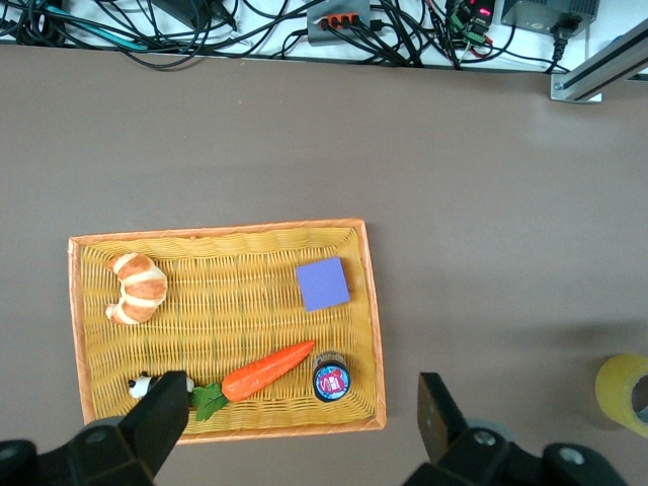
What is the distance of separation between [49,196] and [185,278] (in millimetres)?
237

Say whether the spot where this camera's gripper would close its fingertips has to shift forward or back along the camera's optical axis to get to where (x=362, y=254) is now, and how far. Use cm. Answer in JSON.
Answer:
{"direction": "forward", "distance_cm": 36.5}

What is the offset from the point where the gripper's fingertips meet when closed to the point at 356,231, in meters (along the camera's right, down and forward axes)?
(0.050, -0.084, 0.369)

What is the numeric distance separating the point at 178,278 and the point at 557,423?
0.613 metres

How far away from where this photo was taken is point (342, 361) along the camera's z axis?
21.30 inches

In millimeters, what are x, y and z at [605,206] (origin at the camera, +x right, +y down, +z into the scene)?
(440, -65, 613)

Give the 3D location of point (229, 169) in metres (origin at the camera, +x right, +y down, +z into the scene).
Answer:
(-0.147, -0.117, 0.589)

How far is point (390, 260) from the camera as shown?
593 millimetres

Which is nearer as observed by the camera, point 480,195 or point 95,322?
point 95,322

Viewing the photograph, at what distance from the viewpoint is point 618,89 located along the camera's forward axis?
622mm

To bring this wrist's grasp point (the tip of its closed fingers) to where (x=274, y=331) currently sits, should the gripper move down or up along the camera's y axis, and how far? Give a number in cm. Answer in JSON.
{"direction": "down", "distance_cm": 6.2}

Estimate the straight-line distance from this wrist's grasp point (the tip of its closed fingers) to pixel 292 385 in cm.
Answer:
43.4

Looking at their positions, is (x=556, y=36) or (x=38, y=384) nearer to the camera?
(x=38, y=384)

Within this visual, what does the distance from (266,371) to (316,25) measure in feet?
1.679

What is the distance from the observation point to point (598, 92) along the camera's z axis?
571mm

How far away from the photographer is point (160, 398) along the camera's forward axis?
12.8 centimetres

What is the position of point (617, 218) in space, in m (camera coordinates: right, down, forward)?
(0.457, -0.046, 0.613)

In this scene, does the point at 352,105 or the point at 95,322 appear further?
the point at 352,105

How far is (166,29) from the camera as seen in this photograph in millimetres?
597

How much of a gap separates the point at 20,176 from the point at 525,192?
2.505 feet

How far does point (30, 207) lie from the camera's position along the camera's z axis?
1.881ft

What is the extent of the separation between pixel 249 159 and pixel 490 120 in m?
0.379

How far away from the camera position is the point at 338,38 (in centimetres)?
59.8

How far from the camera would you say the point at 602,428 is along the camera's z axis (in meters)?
0.597

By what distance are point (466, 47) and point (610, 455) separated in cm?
66.8
